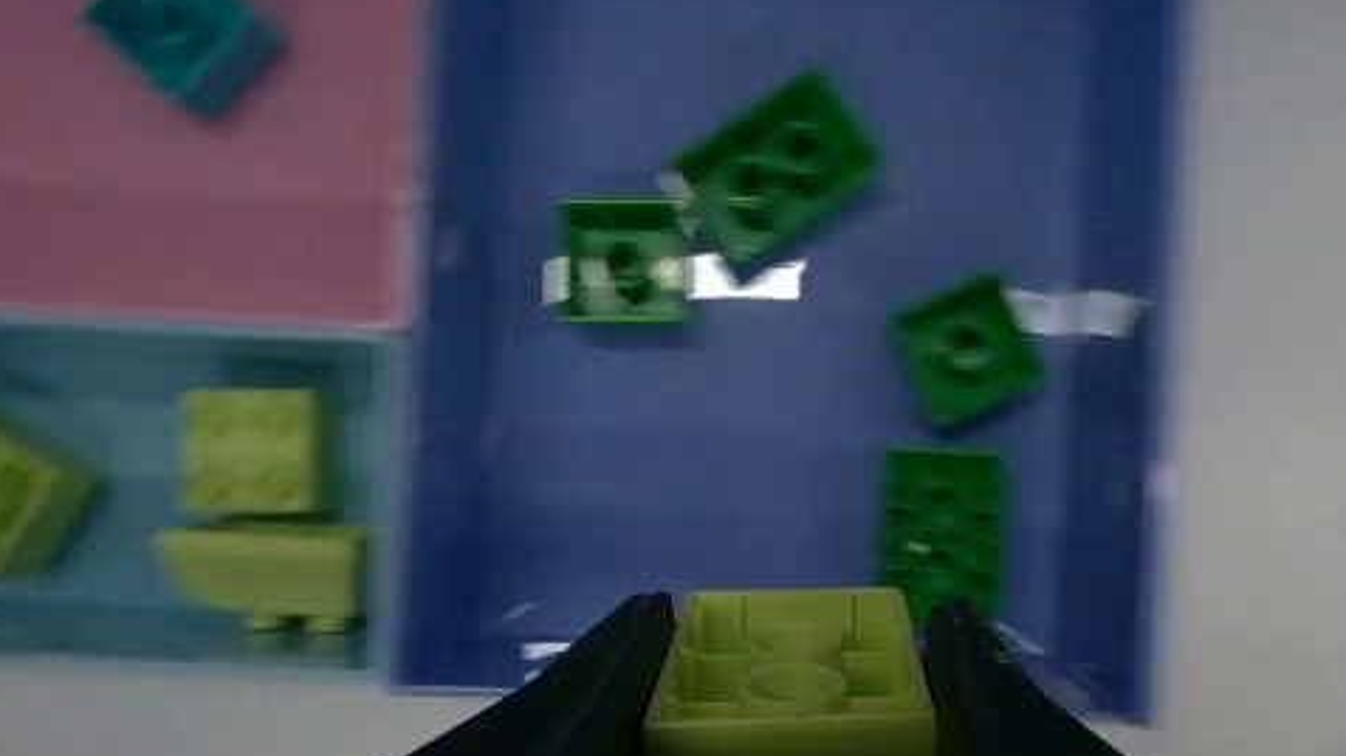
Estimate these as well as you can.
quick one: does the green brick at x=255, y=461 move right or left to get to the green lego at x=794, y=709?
right

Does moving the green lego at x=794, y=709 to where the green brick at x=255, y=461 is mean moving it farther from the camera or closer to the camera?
farther

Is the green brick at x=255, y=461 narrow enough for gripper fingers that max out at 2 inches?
yes

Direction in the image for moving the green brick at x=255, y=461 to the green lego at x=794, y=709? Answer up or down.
down

